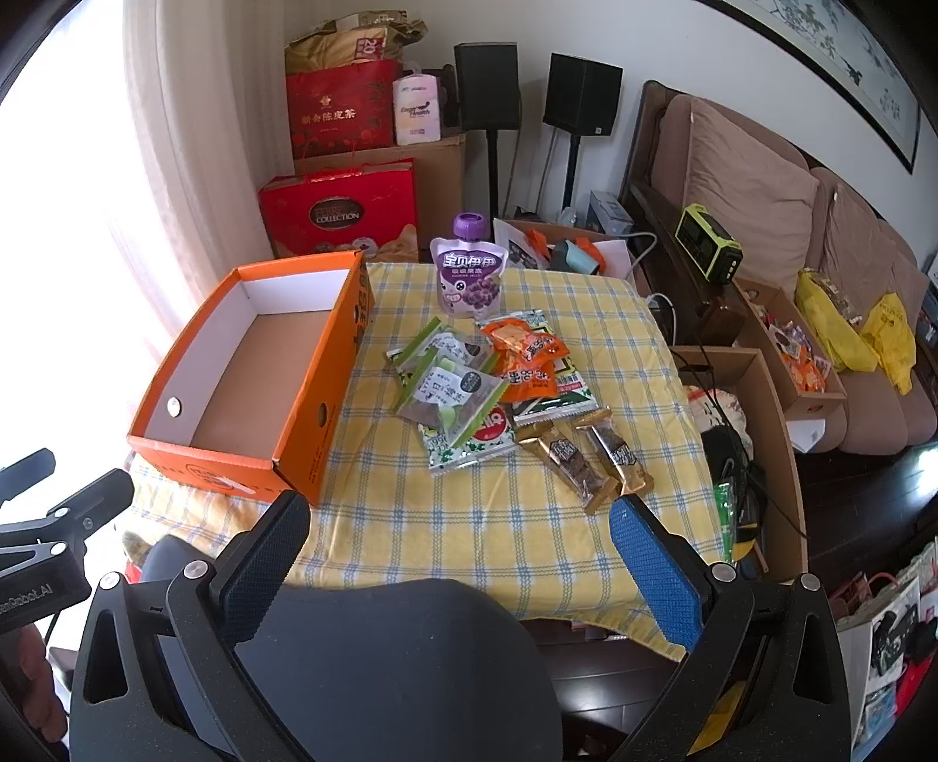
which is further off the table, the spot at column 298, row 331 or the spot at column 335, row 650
the spot at column 335, row 650
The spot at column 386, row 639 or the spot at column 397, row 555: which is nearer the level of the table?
the spot at column 397, row 555
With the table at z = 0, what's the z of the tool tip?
0.132 m
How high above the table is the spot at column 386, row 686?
0.037 m
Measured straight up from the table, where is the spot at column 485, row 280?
0.047 m
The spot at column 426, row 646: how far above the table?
0.039 m
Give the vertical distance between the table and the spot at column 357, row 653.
0.033 m
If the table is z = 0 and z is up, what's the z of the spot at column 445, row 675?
0.040 m
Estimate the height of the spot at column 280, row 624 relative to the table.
0.027 m
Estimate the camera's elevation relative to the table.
0.256 m
